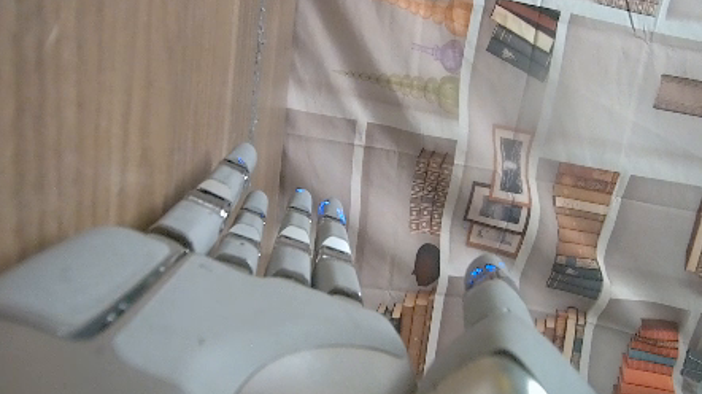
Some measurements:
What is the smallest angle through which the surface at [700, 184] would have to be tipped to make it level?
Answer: Approximately 90°
